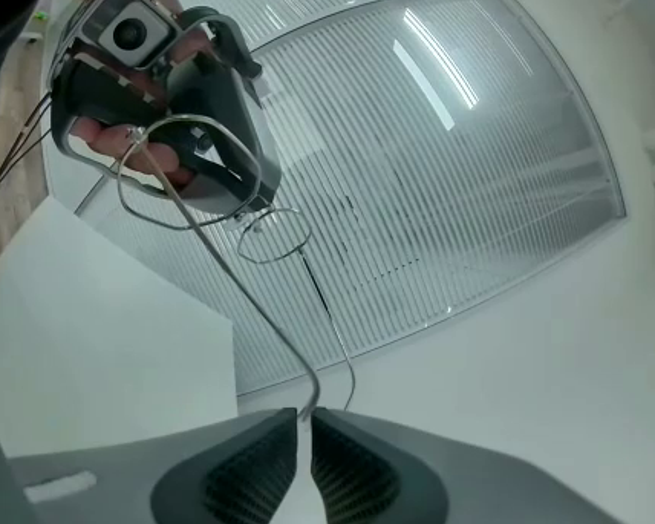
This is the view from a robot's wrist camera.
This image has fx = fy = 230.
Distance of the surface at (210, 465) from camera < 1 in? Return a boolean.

false

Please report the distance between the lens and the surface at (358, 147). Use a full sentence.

The camera is separated from the surface at (358, 147) by 25.2 in.

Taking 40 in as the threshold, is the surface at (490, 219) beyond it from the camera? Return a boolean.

false

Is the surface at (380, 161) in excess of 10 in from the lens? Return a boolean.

true

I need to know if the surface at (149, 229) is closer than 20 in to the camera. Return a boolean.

false

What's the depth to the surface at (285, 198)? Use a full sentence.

From where the picture was taken, the surface at (285, 198) is about 26.0 in away.

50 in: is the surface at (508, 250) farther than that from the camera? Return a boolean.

false

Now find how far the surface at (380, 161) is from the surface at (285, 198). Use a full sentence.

The 3D distance between the surface at (285, 198) and the surface at (380, 161) comes to 11.4 in.

